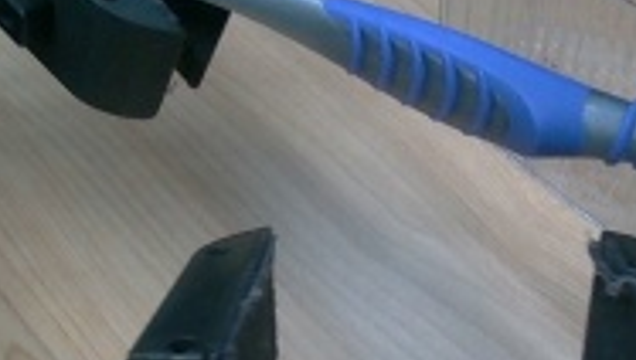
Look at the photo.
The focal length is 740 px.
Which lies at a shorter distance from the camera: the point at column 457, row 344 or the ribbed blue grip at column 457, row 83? The ribbed blue grip at column 457, row 83
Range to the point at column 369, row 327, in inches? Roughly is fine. ~9 inches
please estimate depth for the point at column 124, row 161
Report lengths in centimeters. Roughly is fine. ~28 centimeters
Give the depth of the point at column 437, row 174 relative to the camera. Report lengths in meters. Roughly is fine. ~0.27 meters
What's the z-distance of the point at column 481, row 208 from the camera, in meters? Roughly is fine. ~0.26 meters
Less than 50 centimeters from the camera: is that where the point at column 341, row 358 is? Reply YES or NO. YES
